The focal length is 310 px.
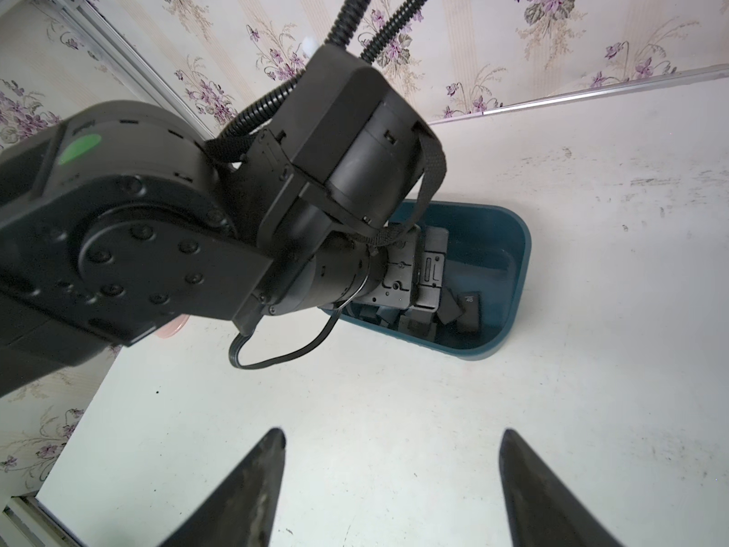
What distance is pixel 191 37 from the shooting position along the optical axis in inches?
23.58

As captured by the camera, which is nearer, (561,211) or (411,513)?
(411,513)

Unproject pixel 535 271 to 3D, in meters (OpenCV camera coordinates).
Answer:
(0.203, -0.002, 0.349)

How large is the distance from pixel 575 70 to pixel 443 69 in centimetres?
20.2

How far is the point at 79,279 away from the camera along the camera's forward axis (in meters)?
0.118

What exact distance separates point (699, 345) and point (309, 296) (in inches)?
13.61

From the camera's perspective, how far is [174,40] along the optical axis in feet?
2.013

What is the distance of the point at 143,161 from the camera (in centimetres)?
11.2

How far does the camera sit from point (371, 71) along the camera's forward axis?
0.135m

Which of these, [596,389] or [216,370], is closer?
[596,389]

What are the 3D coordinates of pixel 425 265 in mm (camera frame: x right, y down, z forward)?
(56, -7, 273)

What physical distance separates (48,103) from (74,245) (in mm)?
713

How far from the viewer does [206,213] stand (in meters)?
0.124

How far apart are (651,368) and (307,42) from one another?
2.128 feet

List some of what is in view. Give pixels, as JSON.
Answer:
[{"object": "storage box", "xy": [518, 265]}]

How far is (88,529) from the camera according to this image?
1.522 ft

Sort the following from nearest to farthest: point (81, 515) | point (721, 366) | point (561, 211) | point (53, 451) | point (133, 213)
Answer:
point (133, 213) → point (721, 366) → point (561, 211) → point (81, 515) → point (53, 451)

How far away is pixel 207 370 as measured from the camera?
507 mm
